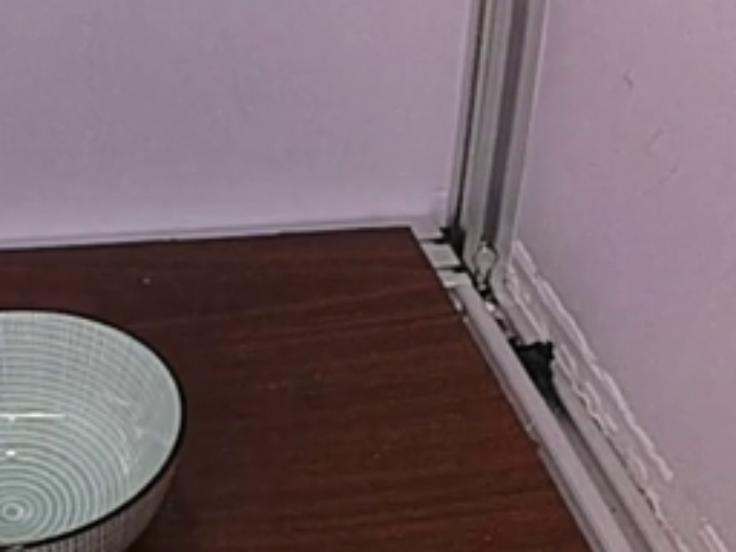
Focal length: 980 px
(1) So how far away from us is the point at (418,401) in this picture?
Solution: About 15.6 inches.
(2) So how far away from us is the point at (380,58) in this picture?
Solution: About 19.4 inches.
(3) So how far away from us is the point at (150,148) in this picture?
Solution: About 19.2 inches.
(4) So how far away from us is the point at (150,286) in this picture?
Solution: About 17.8 inches.
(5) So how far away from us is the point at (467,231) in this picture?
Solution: About 21.2 inches.
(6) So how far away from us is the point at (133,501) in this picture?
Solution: About 9.9 inches.
